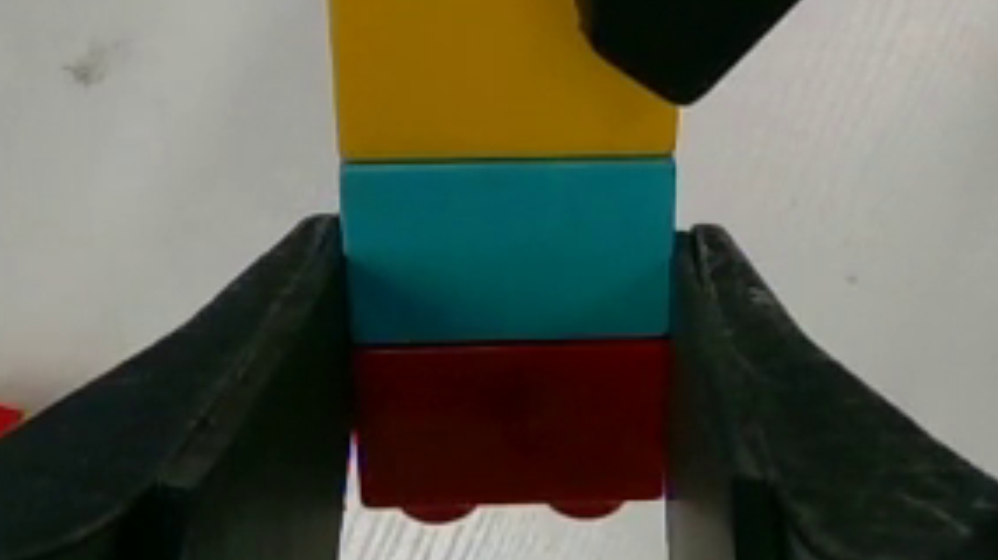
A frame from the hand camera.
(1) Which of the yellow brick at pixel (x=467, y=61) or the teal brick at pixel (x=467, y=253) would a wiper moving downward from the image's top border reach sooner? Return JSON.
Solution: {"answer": "the yellow brick"}
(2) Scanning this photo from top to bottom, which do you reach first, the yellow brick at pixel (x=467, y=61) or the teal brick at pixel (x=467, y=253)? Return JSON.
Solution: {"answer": "the yellow brick"}
